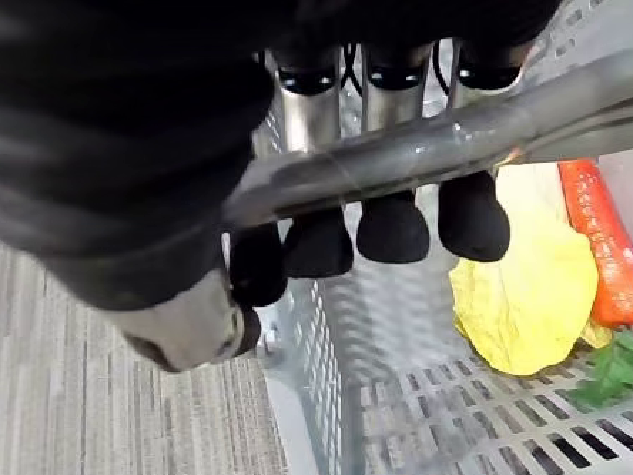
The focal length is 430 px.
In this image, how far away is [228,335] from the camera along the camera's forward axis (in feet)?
0.308

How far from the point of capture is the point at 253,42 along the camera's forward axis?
5.2cm

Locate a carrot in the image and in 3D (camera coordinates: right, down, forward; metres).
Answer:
[605, 244], at (0.211, 0.005, 0.316)

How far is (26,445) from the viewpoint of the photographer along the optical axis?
0.681 m

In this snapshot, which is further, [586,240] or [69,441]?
[69,441]

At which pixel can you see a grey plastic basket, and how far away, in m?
(469, 451), 0.257 m

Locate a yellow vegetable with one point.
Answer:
[528, 295]

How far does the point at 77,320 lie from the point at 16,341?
0.418 ft

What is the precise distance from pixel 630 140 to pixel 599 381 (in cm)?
25.5

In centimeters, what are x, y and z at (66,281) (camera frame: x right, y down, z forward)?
(-3.9, 0.7, 6.6)

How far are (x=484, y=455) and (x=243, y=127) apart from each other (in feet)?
0.862

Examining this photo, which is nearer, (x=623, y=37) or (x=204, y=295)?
(x=204, y=295)

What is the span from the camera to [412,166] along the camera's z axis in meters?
0.097

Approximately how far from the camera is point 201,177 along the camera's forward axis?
6.1 centimetres

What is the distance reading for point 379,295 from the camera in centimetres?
36.1

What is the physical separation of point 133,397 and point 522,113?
71.7 centimetres

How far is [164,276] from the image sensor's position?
69 mm

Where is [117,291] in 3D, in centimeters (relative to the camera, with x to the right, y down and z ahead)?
(-3.1, 0.9, 6.8)

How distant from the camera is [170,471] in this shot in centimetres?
59.9

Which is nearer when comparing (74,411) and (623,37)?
(623,37)
